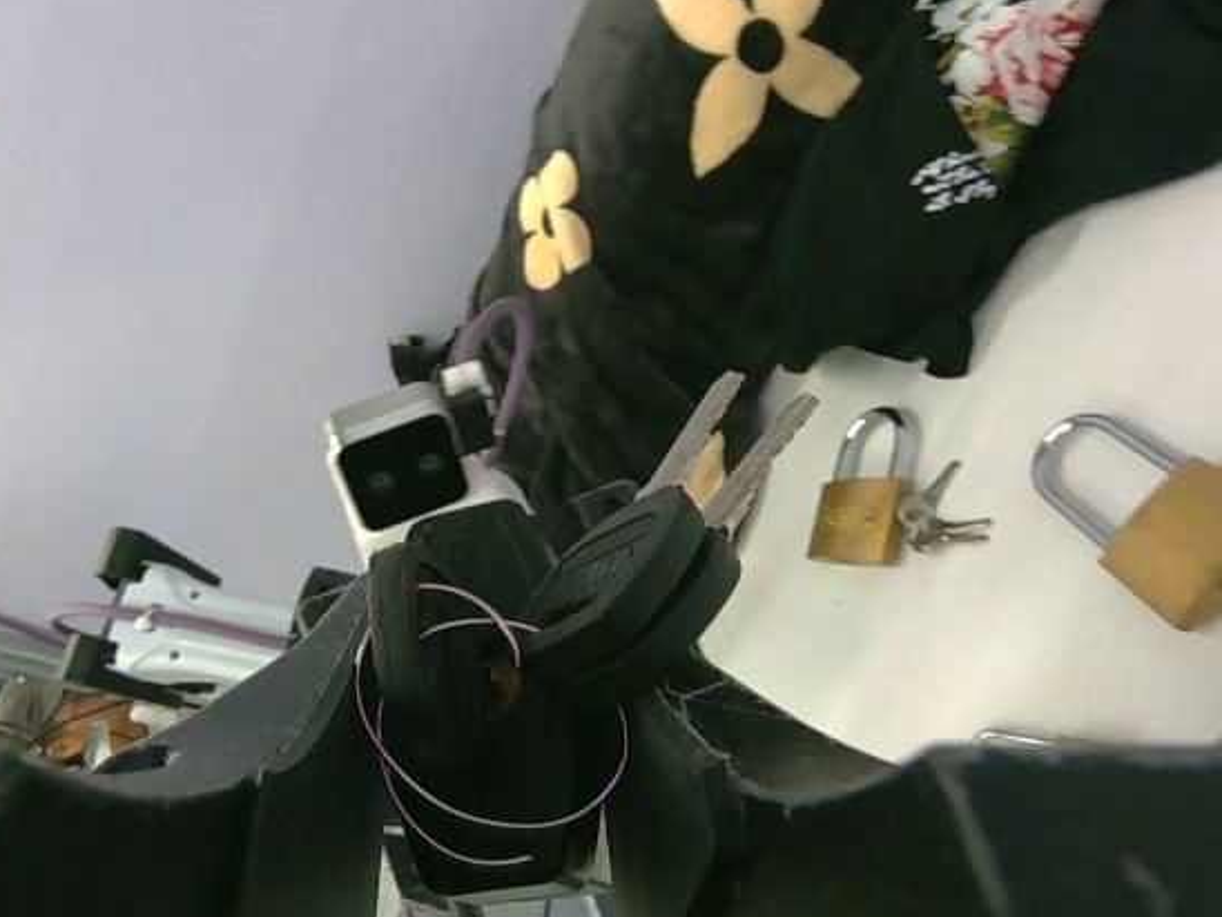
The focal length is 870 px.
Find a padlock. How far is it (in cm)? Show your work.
Location: (1165, 554)
Edges: (1102, 560), (1190, 457)
Size in pixels = sqrt((1190 - 1102)**2 + (560 - 457)**2) = 135 px
Real size ~ 5.3 cm
Depth = focal length * real size / size in pixels = 870 * 5.3 / 135 = 34.2 cm
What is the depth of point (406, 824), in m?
0.11
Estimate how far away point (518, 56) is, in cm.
81.0
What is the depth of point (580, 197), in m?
0.64
